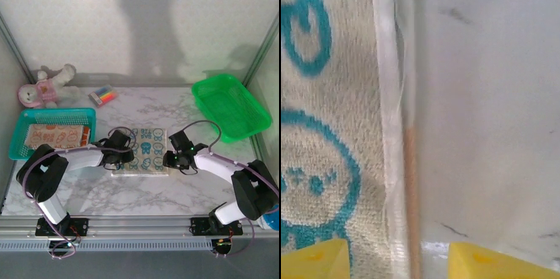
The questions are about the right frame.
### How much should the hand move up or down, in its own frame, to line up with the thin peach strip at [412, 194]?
0.3 centimeters up

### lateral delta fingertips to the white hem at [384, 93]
0.5 centimeters left

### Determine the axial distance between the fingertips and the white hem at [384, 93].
3.8 centimeters

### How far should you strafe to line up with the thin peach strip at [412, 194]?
0.4 centimeters right

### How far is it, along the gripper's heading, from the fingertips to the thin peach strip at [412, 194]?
2.6 centimeters

